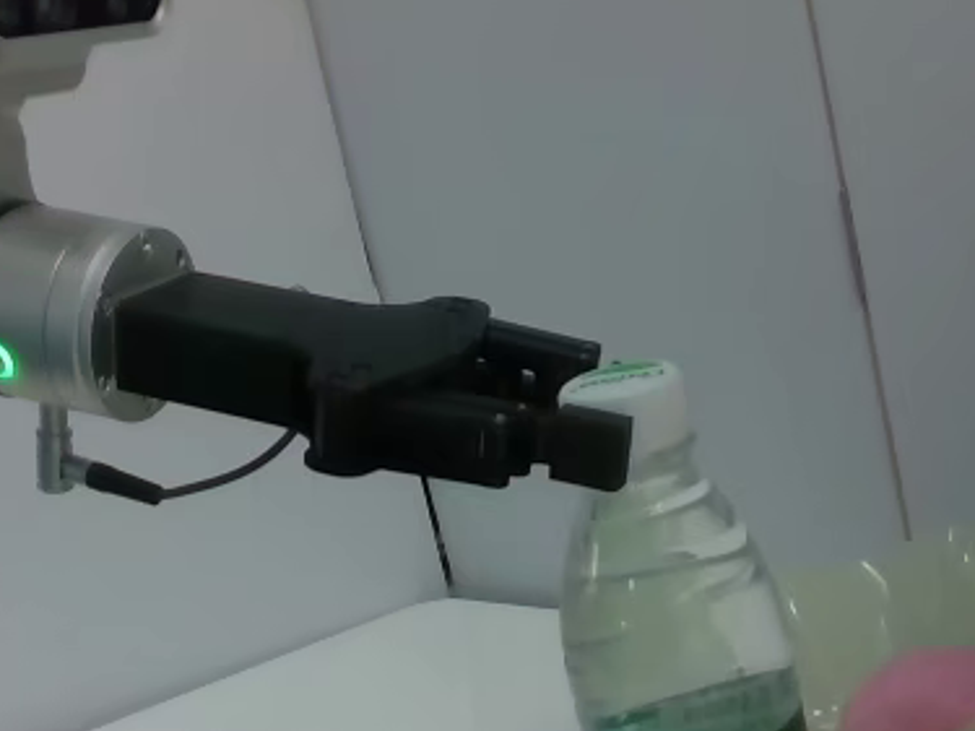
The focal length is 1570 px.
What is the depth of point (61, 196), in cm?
87.4
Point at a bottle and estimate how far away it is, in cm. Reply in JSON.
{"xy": [677, 638], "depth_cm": 41.5}
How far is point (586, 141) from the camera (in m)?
0.774
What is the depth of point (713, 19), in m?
0.680
